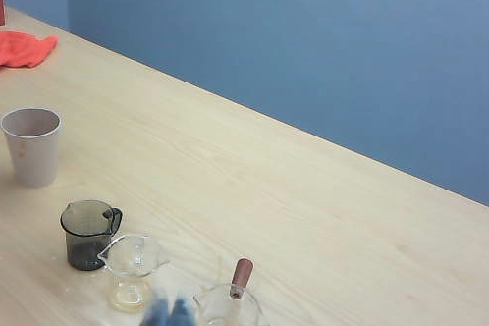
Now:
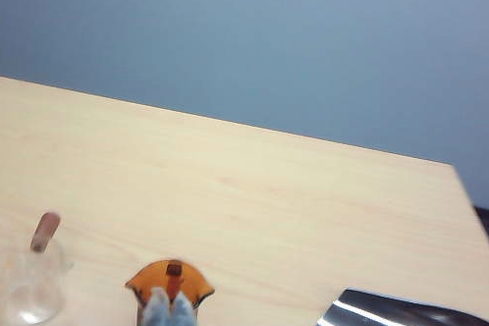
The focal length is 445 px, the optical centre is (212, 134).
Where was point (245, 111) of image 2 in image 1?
[404, 130]
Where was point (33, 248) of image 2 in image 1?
[232, 294]
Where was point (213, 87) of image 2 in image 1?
[374, 100]
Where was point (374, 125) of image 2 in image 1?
out of view
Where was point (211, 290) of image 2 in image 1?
out of view
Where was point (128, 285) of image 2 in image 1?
out of view
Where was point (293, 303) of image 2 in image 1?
out of view
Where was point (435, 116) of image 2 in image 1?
out of view
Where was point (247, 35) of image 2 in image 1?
[426, 53]
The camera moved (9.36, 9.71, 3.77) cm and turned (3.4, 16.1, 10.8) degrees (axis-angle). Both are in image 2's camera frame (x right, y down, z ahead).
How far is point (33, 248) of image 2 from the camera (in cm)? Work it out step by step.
Same point in image 1: (232, 294)
Lens distortion: small
With the camera's turn undone = (232, 294) rotated by (-3.4, -16.1, -10.8) degrees = (139, 333)
Parallax in x = 139 − 33 = 106 px
Pixels from centre = 139 − 212 = -73 px
Depth = (focal length × move right − pixels from centre × move ahead) / parallax = (445 × 9.36 − (-73) × 3.77) / 106 = (4165.2 − (-275.21)) / 106 = 4440.41 / 106 = 41.9 cm
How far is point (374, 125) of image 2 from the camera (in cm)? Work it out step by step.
Same point in image 1: out of view, so can't triangulate
Depth ≈ 182.9 cm
